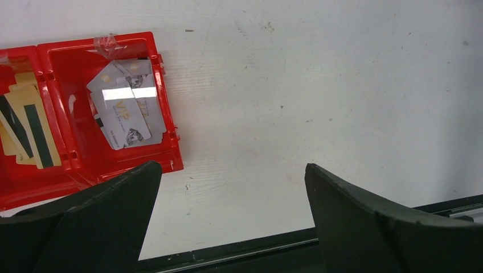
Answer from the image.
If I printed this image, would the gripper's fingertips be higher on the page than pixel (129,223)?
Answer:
yes
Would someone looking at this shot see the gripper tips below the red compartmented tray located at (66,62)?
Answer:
yes
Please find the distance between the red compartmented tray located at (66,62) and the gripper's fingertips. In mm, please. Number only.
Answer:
267
